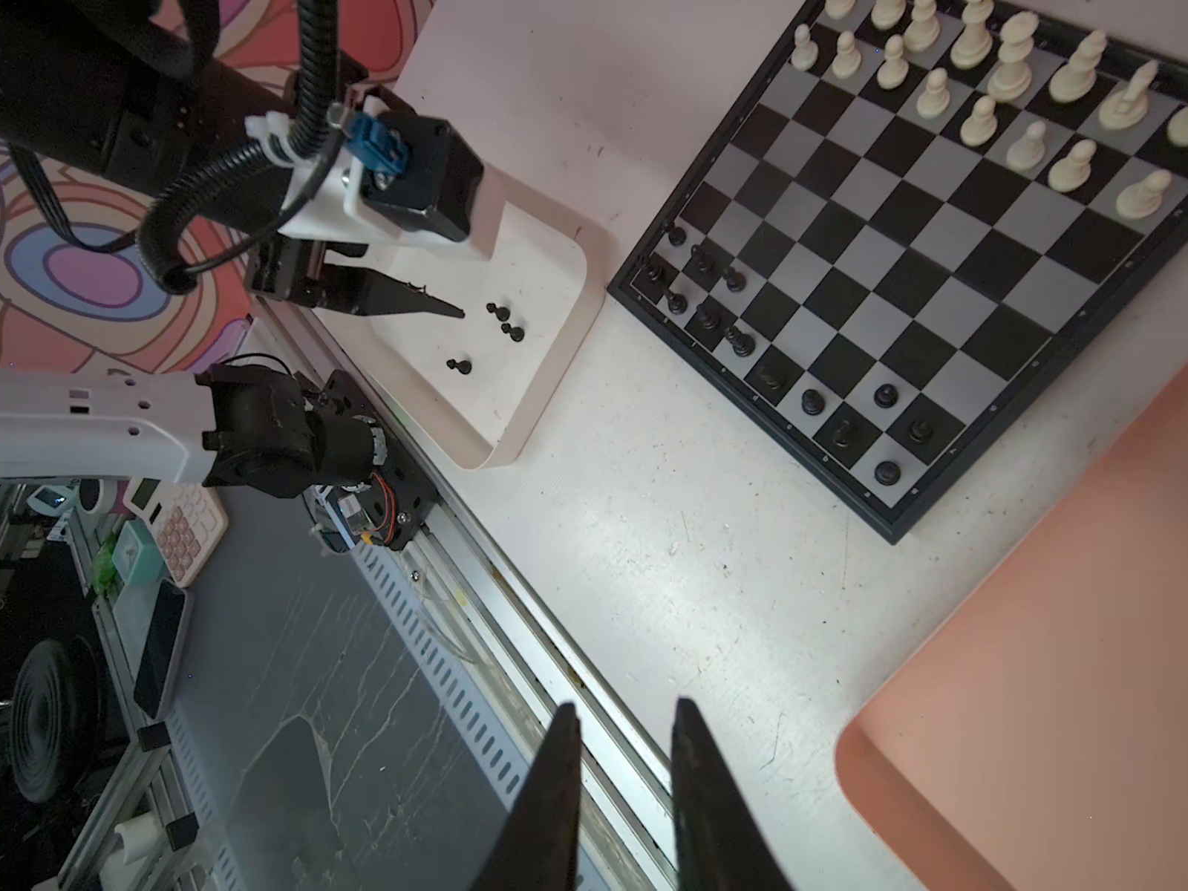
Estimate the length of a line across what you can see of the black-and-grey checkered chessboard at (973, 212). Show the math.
Physical size ≈ 24.9 cm
Edges: (780, 40), (1100, 326)
Apparent size = sqrt((1100 - 780)^2 + (326 - 40)^2) = 429 px
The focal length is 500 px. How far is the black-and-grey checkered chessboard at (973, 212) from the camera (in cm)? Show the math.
Depth = focal length * physical size / apparent size = 500 * 24.9 / 429 = 29.0 cm
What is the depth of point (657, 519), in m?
0.36
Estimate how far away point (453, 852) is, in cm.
40.5
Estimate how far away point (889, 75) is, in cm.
29.2
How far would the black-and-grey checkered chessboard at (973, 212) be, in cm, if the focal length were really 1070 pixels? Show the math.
Depth = focal length * physical size / apparent size = 1070 * 24.9 / 429 = 62.1 cm
